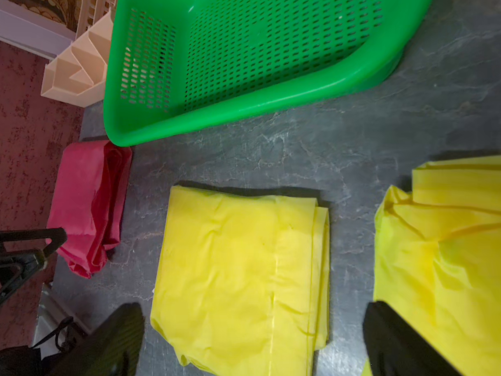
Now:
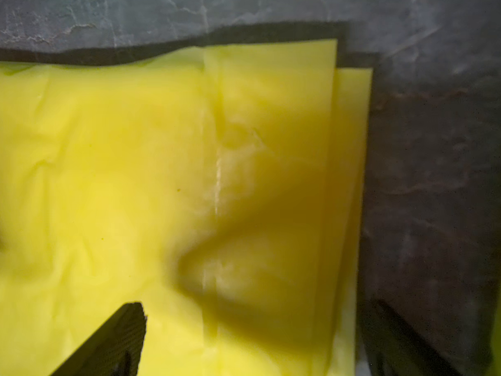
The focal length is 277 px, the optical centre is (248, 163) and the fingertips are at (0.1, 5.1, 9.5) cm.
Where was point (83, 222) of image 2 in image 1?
[225, 256]
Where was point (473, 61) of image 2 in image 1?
[362, 208]
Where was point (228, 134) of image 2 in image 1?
[281, 225]
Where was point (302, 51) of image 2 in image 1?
[306, 200]
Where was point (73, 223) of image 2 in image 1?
[220, 257]
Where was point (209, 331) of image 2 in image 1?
[270, 308]
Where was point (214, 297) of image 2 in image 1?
[273, 292]
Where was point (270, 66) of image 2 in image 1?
[296, 204]
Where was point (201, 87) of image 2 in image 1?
[274, 209]
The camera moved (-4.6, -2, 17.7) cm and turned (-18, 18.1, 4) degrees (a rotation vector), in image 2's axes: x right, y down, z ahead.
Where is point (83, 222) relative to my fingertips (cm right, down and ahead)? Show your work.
In image 1: (225, 256)
Lens distortion: small
With the camera's turn undone = (225, 256) rotated by (18, -18.1, -4) degrees = (139, 173)
Disparity in x = 139 - 83 = 56 px
Pixels from centre = 139 - 248 = -109 px
Depth = (focal length * move right - pixels from centre * move ahead) / disparity = (277 * (-4.6) - (-109) * 17.7) / 56 = (-1274.2 - (-1929.3)) / 56 = 655.1 / 56 = 11.7 cm
Right of the camera ~ -6.9 cm
Down from the camera ~ 2.3 cm
From the fingertips = (right, down, depth) - fingertips = (-6.9, 2.3, 11.7) - (0.1, 5.1, 9.5) = (-7.0, -2.8, 2.2) cm
Between the fingers? no
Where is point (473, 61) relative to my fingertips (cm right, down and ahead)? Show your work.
In image 1: (362, 208)
Lens distortion: small
With the camera's turn undone = (362, 208) rotated by (18, -18.1, -4) degrees = (268, 115)
Disparity in x = 268 - 473 = -205 px
Pixels from centre = 268 - 248 = 20 px
Depth = (focal length * move right - pixels from centre * move ahead) / disparity = (277 * (-4.6) - 20 * 17.7) / (-205) = (-1274.2 - 354) / (-205) = -1628.2 / (-205) = 7.9 cm
Right of the camera ~ 6.4 cm
Down from the camera ~ -2.7 cm
From the fingertips = (right, down, depth) - fingertips = (6.4, -2.7, 7.9) - (0.1, 5.1, 9.5) = (6.3, -7.8, -1.6) cm
Between the fingers? no
